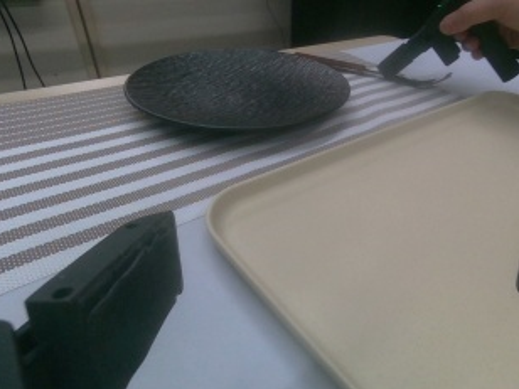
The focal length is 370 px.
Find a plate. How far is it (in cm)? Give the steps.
Pixel: (221, 88)
Endpoints: (125, 89), (349, 89)
Apparent size = 349 - 125 = 224 px
True size ≈ 20.5 cm
Depth = focal length * true size / apparent size = 370 * 20.5 / 224 = 33.9 cm
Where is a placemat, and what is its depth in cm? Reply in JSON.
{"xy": [71, 164], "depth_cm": 26.2}
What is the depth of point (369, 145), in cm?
30.1
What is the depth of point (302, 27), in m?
1.657
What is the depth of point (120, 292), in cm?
6.5
